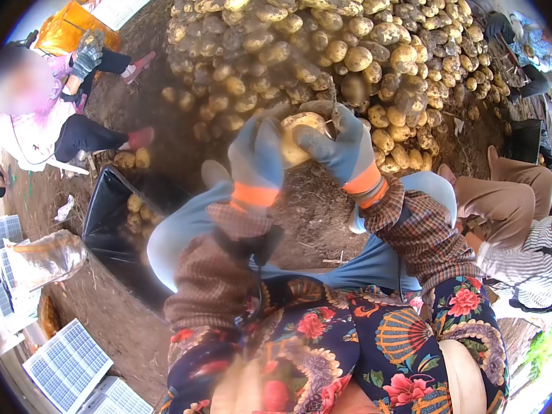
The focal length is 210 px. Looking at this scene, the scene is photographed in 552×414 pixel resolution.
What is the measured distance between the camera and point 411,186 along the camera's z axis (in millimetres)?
327

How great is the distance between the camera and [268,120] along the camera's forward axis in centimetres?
24.7

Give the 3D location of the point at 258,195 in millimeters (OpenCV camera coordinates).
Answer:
(-22, -15, 268)

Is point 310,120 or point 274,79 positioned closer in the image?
point 310,120

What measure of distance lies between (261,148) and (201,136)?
625mm

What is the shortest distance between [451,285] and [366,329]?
0.460 ft

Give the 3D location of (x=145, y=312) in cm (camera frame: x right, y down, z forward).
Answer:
(-69.5, 54.5, 85.7)

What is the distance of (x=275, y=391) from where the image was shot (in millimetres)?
143

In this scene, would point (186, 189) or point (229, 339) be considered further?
point (186, 189)

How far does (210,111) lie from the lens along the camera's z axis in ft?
2.37

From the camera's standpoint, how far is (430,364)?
123 mm

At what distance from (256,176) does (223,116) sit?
0.59m

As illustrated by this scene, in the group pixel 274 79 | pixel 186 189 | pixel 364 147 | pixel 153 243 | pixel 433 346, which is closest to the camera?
pixel 433 346

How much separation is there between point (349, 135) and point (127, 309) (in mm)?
1327

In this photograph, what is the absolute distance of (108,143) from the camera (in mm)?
645

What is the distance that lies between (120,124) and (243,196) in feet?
3.21

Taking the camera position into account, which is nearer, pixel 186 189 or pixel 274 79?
pixel 274 79

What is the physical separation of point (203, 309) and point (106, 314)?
1384mm

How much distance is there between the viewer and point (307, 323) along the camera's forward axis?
241mm

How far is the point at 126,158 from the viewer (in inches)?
30.00

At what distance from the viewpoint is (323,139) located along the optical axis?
0.23 meters

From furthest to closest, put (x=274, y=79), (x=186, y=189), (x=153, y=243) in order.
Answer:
(x=186, y=189) → (x=274, y=79) → (x=153, y=243)

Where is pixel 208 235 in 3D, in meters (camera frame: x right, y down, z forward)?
(-0.106, 0.044, 0.318)
